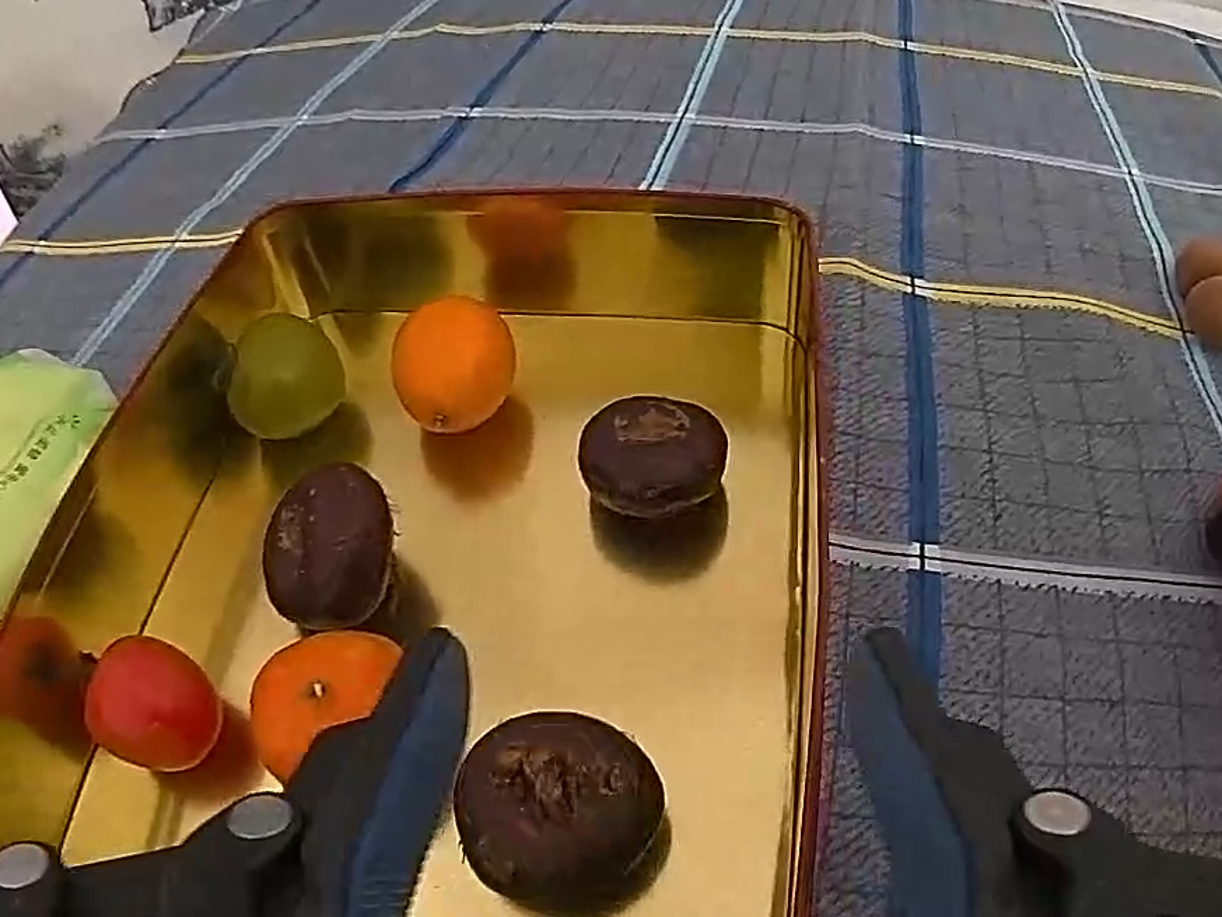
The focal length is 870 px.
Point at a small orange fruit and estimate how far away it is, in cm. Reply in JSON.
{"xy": [452, 350], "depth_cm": 22.8}
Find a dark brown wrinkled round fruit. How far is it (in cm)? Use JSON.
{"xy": [562, 805], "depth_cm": 14.9}
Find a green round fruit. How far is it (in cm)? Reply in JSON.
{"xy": [289, 381], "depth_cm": 23.1}
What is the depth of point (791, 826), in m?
0.165
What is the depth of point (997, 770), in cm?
7.7
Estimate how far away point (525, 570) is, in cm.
21.7
